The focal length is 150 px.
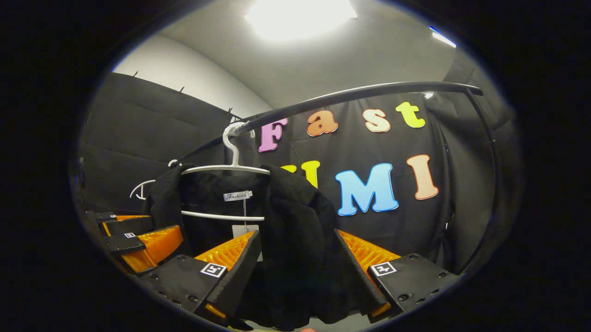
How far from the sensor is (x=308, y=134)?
3.411ft

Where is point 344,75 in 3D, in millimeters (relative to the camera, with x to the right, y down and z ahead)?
(841, -1879, 2018)

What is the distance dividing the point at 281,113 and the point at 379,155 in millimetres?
768

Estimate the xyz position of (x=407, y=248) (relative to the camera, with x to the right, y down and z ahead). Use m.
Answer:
(0.613, 0.495, 0.528)

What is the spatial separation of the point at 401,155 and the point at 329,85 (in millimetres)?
2331

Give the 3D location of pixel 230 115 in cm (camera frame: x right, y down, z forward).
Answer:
(-72.7, -67.7, 141.6)

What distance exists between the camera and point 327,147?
3.083 ft

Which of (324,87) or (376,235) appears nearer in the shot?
(376,235)

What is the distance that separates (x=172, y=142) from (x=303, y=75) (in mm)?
2356

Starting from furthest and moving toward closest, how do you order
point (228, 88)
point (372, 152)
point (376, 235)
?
point (228, 88), point (372, 152), point (376, 235)

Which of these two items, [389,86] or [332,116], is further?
[332,116]

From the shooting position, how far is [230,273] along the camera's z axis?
6.5 centimetres

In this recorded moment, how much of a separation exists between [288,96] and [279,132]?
6.750ft

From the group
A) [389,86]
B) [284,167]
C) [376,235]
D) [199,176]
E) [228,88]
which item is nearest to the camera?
[389,86]

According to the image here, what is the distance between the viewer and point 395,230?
60.3 cm

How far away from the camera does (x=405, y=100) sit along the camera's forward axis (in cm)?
80.6

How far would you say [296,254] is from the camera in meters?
0.209

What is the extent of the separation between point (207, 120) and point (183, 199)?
1255mm

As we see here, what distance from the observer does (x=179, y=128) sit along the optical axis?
844mm

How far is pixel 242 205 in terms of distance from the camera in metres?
0.252

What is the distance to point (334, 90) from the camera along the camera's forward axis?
95.57 inches

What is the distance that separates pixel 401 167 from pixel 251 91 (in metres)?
2.970

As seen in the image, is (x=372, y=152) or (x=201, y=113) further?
(x=201, y=113)
